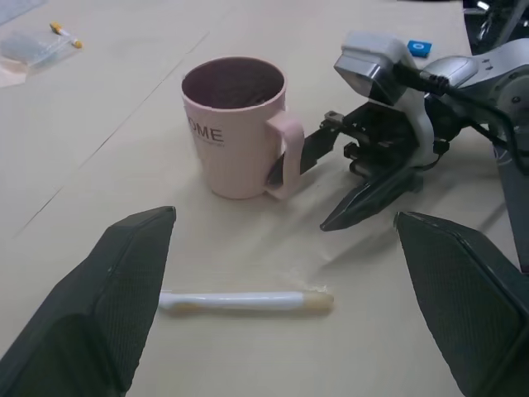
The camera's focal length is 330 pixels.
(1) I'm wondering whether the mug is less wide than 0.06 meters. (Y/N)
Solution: N
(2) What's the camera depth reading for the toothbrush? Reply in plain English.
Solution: Roughly 0.232 meters from the viewpoint.
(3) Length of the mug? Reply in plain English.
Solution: It's 0.116 meters long.
